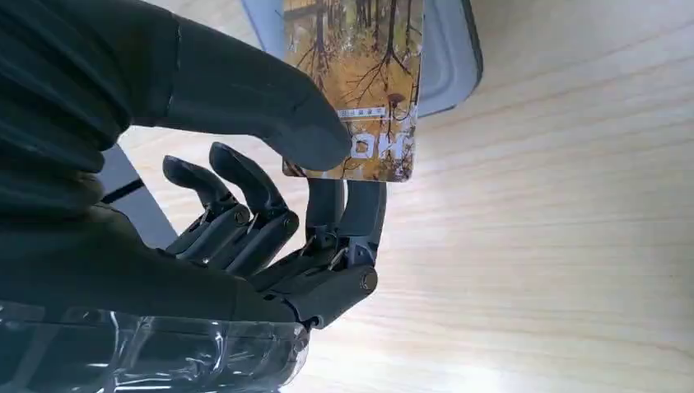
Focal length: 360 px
What's the 3D distance the point at (677, 160) to the grey sensor at (445, 60)?
a: 176 millimeters
b: 88 millimeters
=> b
Does the camera see the point at (575, 214) at a greater distance than the point at (573, 83)?
a: Yes
b: No
=> a
I'm trying to figure out if the point at (630, 357) or the grey sensor at (445, 60) is closer to the camera. Which?
a: the grey sensor at (445, 60)
b: the point at (630, 357)
=> a
